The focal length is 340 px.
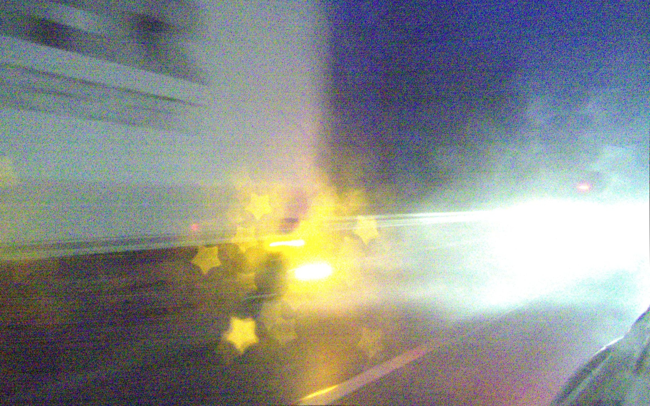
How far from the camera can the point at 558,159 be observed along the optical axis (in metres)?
73.8

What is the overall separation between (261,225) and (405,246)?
760cm

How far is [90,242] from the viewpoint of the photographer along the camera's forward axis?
2.54m

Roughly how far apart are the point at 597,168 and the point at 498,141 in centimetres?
2906

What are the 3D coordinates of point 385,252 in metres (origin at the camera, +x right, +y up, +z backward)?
(1.78, -1.42, -9.28)

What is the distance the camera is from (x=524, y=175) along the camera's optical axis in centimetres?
4997

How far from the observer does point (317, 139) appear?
39.7 metres

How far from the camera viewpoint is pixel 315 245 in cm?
1068

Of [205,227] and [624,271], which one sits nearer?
[205,227]

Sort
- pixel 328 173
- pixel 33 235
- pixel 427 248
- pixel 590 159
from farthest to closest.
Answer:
pixel 590 159 > pixel 328 173 > pixel 427 248 > pixel 33 235

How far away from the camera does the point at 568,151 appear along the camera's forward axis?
241 feet

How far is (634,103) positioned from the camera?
2040mm

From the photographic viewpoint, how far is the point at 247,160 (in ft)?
11.5

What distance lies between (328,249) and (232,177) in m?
6.58

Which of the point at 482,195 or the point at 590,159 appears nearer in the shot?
the point at 482,195

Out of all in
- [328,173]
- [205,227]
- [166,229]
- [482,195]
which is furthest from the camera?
[482,195]

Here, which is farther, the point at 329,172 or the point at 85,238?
the point at 329,172

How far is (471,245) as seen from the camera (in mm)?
10845

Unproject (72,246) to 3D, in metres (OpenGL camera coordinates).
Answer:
(-1.81, -0.33, -2.46)

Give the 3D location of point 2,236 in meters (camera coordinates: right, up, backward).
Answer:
(-2.10, -0.24, -2.21)

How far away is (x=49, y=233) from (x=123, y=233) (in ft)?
1.53

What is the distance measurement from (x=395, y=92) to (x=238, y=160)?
2326 mm

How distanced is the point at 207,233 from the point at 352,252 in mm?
6444
